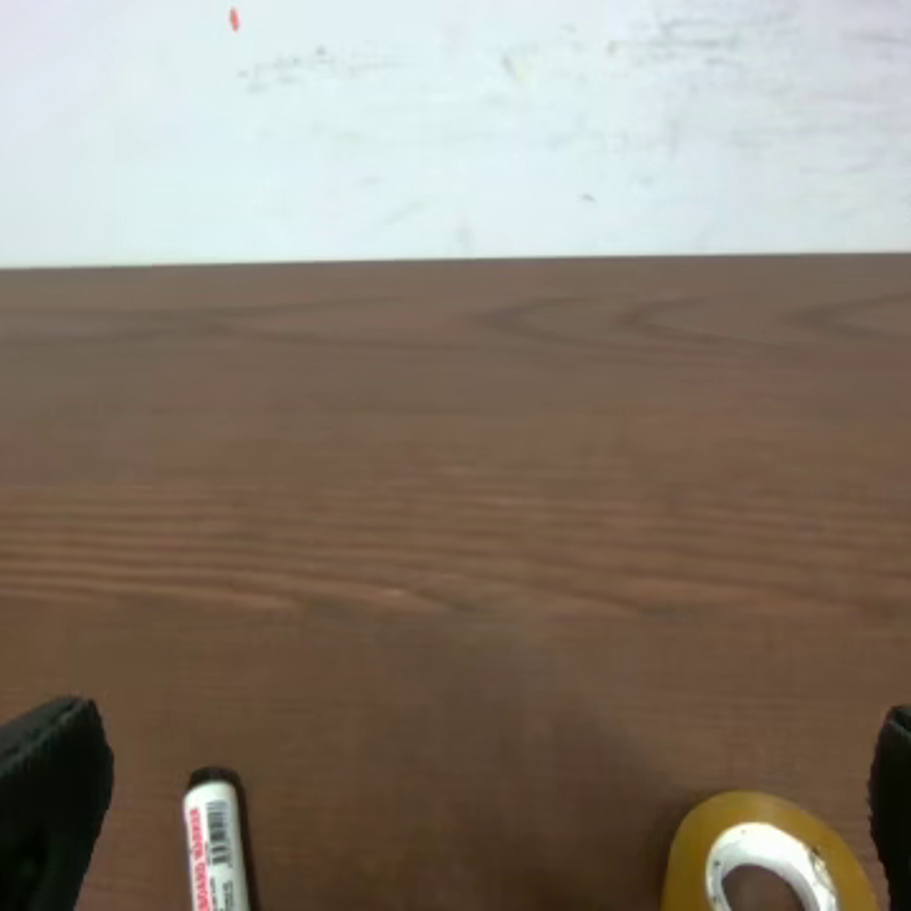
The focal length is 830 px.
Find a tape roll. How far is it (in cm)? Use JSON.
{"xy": [747, 831], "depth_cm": 23.1}
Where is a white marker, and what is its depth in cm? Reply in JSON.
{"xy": [213, 798], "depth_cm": 25.4}
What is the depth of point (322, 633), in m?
0.324
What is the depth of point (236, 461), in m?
0.423
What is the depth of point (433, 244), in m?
0.600
